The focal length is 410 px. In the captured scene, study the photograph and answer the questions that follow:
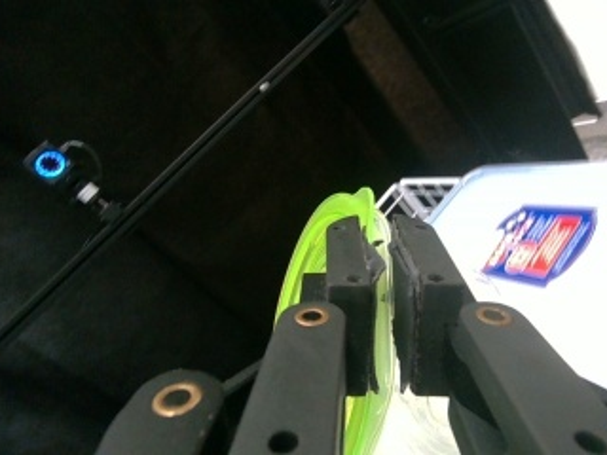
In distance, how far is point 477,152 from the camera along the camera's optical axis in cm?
154.0

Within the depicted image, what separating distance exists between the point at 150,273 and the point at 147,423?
1197mm

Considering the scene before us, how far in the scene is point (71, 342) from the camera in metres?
1.102

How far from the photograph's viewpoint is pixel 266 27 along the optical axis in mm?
1211

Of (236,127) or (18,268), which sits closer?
(18,268)

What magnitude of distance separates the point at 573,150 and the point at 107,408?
176.6 centimetres

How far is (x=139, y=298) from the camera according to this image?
3.839 ft

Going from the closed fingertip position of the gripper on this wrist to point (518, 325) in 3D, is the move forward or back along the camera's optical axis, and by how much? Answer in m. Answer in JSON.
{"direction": "back", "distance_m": 0.046}

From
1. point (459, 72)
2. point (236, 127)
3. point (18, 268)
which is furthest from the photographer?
point (459, 72)

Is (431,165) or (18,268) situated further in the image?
(431,165)

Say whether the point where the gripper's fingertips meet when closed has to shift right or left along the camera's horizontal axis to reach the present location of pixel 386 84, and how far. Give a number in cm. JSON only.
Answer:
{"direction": "right", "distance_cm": 26.3}

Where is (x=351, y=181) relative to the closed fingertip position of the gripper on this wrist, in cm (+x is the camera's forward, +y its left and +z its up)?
(126.9, -14.6, 16.5)

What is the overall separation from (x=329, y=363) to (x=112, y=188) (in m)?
1.163

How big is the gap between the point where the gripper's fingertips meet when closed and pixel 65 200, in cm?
114.3

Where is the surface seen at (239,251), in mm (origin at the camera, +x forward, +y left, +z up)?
(1275, 190, -72)

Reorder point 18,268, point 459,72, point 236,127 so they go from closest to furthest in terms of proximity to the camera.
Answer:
point 18,268
point 236,127
point 459,72

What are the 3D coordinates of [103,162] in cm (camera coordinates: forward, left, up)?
(109.5, 50.7, 16.7)

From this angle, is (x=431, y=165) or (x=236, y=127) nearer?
(x=236, y=127)

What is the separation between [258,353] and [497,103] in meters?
1.235

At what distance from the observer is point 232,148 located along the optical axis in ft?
3.999

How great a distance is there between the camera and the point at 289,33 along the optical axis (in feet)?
4.076

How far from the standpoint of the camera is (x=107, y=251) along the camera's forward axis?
1.092 m

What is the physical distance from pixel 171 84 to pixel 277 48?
328 millimetres

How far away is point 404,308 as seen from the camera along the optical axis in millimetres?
83

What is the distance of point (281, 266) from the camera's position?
4.353ft

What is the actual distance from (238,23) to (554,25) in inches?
45.74

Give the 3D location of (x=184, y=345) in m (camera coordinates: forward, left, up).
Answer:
(1.232, 0.342, -0.346)
